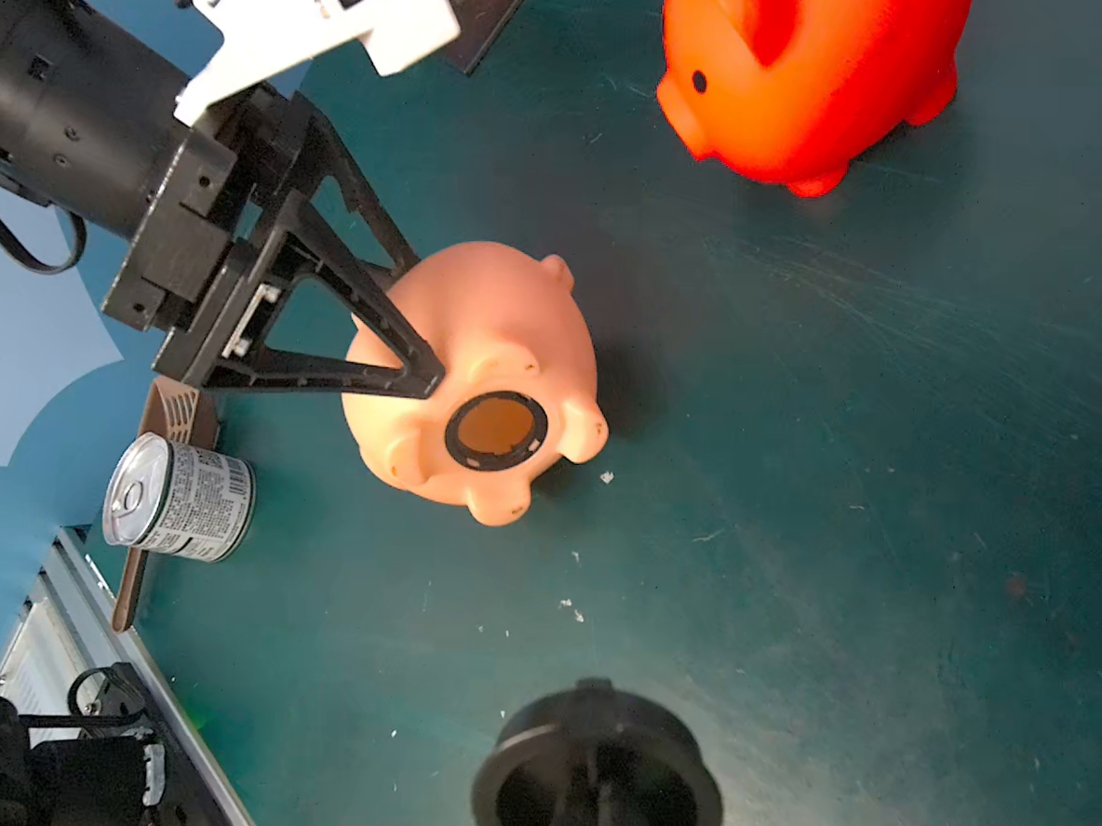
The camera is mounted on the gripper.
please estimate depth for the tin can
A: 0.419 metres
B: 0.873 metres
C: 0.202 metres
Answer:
A
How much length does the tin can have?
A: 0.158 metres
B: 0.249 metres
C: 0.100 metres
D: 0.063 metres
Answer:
C
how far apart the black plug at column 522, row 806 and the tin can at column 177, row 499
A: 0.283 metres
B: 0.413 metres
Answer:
B
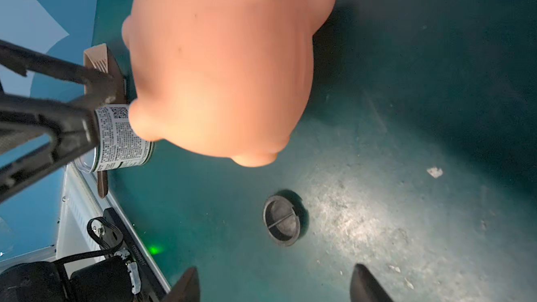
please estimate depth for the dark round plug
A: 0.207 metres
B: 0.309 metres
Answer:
A
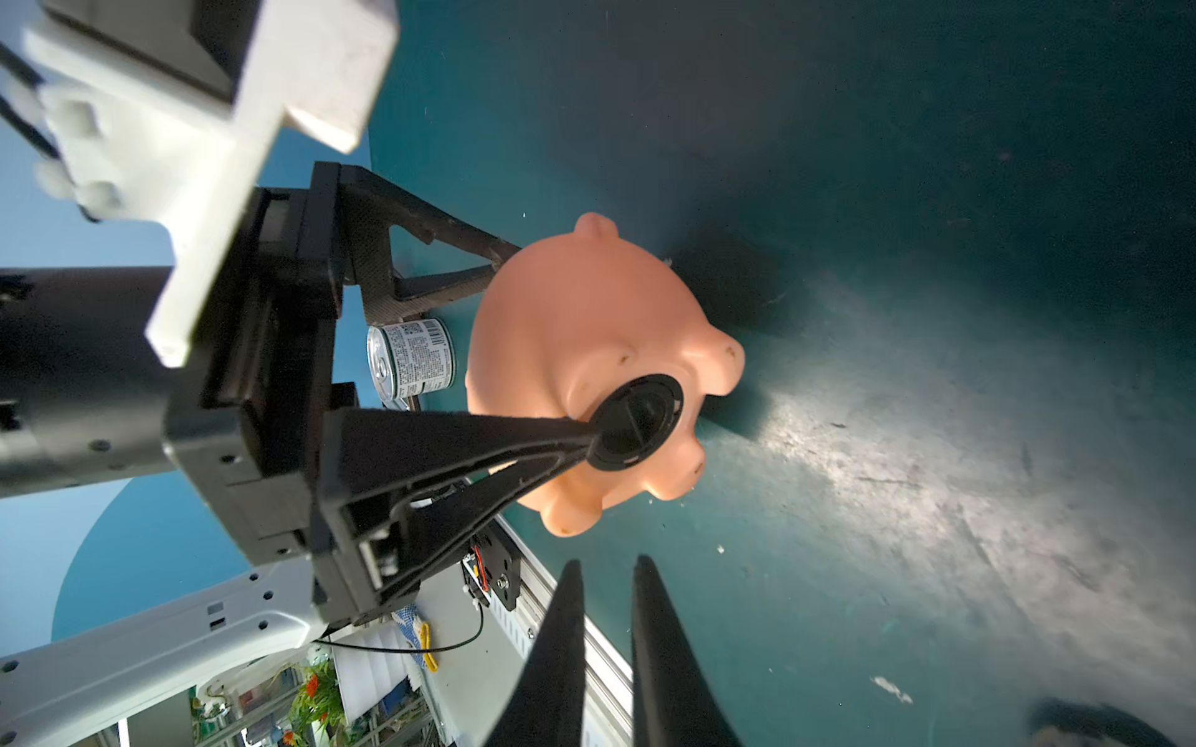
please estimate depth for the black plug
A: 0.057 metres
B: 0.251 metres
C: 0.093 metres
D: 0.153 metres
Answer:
D
